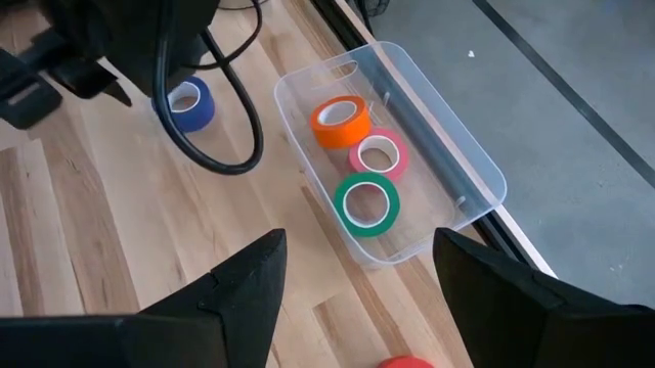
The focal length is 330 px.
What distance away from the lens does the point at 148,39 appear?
0.162m

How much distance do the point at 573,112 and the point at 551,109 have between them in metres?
0.107

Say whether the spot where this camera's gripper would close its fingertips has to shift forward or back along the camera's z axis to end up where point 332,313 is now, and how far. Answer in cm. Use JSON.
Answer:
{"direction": "forward", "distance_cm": 19.3}

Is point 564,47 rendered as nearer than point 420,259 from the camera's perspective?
No

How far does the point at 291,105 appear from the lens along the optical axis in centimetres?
39.2

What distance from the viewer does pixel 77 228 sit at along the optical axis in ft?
1.044

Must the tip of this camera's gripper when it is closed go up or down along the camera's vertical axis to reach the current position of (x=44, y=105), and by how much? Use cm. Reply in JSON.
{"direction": "up", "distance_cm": 7.0}

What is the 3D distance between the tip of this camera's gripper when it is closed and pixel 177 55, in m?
0.175

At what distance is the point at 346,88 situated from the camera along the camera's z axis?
406mm

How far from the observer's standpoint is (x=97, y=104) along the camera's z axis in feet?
1.231

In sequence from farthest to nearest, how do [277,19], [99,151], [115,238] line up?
[277,19], [99,151], [115,238]

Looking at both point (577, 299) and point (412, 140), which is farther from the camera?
point (412, 140)

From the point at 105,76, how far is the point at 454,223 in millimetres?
334

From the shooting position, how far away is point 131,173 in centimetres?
34.5

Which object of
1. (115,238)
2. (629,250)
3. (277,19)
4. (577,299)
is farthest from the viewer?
(629,250)

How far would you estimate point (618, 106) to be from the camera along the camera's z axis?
1546 millimetres

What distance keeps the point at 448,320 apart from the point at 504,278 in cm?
26.7

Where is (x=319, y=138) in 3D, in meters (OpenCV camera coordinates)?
(-0.014, -0.047, 0.337)

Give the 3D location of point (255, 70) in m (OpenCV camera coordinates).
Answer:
(-0.098, -0.142, 0.409)

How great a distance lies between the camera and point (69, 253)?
1.013ft

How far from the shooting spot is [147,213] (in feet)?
1.079

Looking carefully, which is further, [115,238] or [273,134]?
[273,134]

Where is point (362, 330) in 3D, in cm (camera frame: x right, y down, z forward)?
(2.6, 13.2, 29.8)

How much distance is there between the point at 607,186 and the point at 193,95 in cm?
164.0

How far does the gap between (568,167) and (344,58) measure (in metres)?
1.449

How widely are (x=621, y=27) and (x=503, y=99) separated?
95.1 cm

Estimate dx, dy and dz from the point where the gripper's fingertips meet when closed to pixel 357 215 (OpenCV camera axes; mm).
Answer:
(13, 12, 224)
